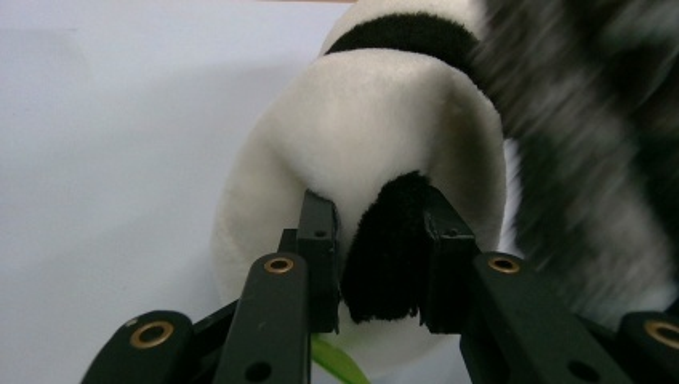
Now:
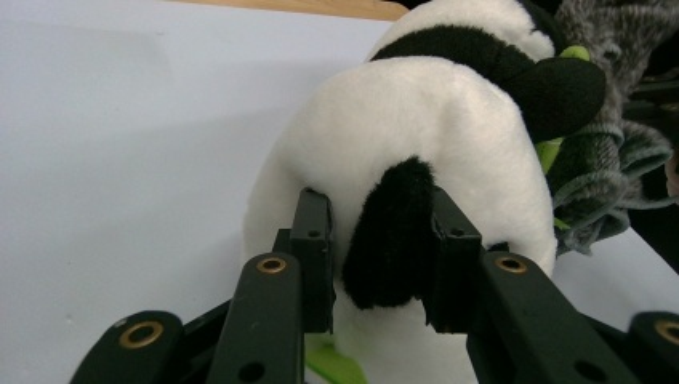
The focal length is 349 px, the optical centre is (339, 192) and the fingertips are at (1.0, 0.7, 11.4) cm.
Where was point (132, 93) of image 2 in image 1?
[46, 93]
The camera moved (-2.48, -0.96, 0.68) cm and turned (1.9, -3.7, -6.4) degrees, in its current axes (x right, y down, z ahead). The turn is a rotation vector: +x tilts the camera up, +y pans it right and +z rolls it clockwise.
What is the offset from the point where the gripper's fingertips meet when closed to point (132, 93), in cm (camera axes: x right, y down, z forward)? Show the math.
In image 1: (46, 93)
Lens distortion: small
Corrected for the turn = (46, 93) rotated by (-1.9, 3.7, 6.4) degrees = (96, 81)
Parallax in x = 96 - 132 = -36 px
Pixels from centre = 96 - 339 = -243 px
Depth = (focal length * move right - pixels from centre * move ahead) / parallax = (349 * (-2.48) - (-243) * 0.68) / (-36) = (-865.52 - (-165.24)) / (-36) = -700.28 / (-36) = 19.5 cm
Right of the camera ~ -11.7 cm
Down from the camera ~ -5.6 cm
Offset = (right, down, depth) - fingertips = (-11.7, -5.6, 19.5) - (1.0, 0.7, 11.4) = (-12.7, -6.3, 8.1) cm
Would closing now pinch that exact spot? no
